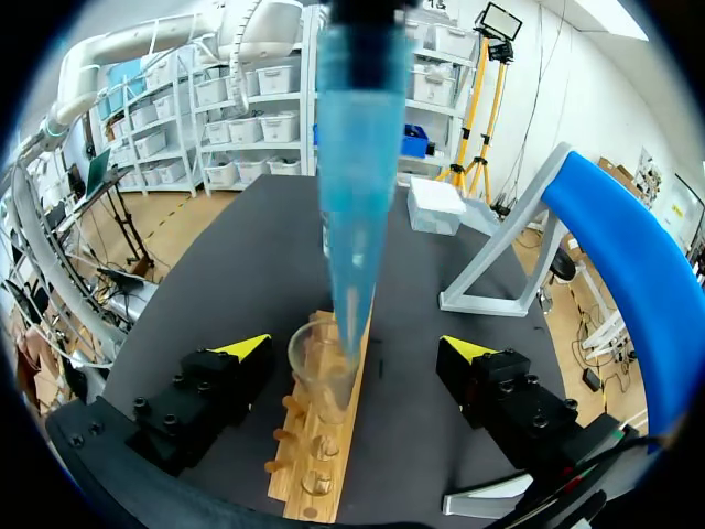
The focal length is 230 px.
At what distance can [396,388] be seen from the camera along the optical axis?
23.6 cm

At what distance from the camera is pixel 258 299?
31.6 cm

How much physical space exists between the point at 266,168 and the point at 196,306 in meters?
1.964

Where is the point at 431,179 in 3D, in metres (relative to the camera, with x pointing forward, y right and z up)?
(1.977, 0.680, 0.720)

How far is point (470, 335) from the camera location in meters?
0.290

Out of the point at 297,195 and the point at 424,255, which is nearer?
the point at 424,255

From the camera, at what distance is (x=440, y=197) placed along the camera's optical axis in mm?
452

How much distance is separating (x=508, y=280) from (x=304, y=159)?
1.754 meters

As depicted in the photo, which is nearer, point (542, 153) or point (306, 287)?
point (306, 287)

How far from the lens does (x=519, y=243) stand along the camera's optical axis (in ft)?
6.038

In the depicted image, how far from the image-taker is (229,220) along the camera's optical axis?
0.456 m

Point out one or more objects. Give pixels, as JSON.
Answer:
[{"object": "glass test tube", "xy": [322, 374]}, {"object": "rack", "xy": [332, 464]}]

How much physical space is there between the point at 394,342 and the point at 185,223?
2230 mm

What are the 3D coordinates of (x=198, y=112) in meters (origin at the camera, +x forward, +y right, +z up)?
(1.609, -1.612, 1.471)

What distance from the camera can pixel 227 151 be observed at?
2019 mm

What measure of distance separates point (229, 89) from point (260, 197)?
1748 mm

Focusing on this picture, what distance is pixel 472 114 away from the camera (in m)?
1.211

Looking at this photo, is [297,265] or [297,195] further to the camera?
[297,195]
